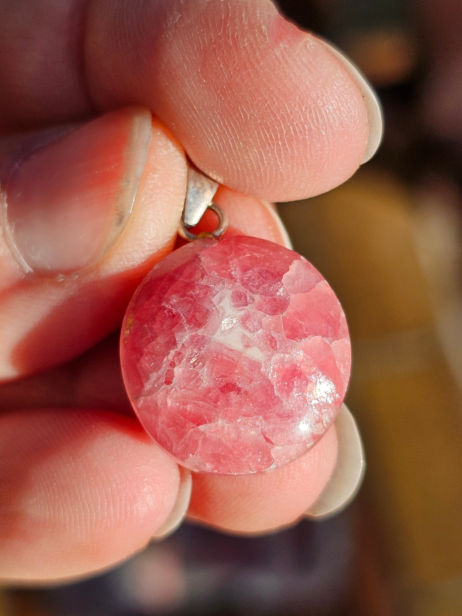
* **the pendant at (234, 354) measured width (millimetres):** 22
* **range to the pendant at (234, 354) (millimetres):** 65
